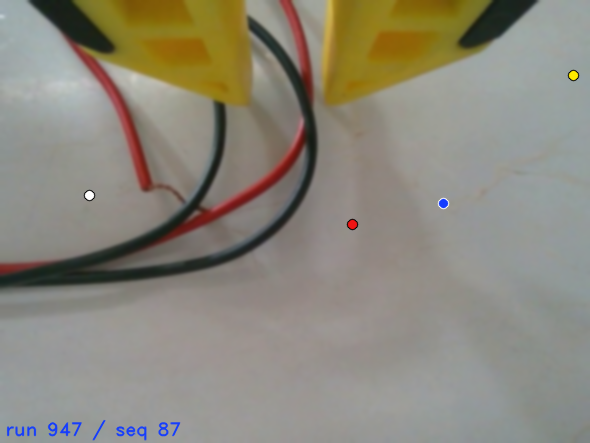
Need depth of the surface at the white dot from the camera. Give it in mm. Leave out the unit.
100
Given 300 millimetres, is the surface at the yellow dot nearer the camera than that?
Yep
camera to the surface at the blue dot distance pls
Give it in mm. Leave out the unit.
109
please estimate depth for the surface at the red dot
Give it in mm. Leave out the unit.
106
